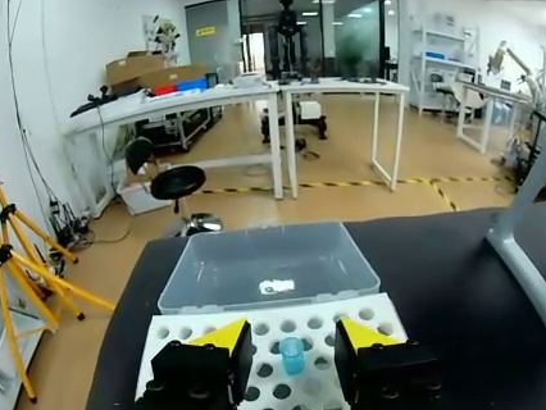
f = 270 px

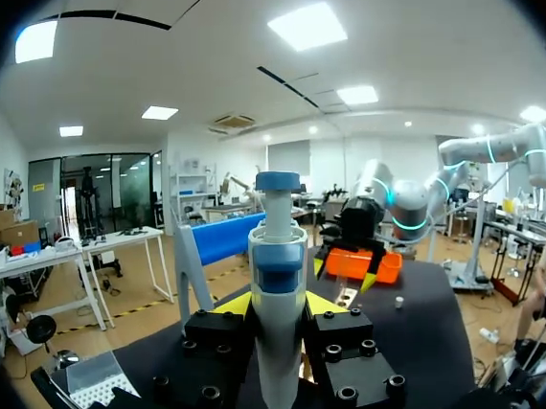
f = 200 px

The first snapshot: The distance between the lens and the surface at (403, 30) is 3.59 m.
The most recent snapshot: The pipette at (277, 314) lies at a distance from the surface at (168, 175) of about 5.06 m.
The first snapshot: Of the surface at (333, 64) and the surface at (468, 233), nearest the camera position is the surface at (468, 233).
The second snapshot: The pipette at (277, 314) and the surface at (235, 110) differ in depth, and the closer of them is the pipette at (277, 314).
